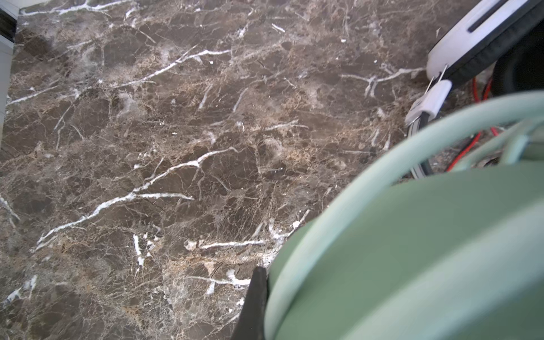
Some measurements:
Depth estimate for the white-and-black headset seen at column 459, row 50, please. 199 mm.
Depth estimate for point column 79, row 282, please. 250 mm.
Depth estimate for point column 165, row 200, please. 262 mm.
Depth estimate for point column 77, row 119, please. 303 mm.
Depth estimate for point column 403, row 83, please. 268 mm.
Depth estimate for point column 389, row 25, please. 290 mm.
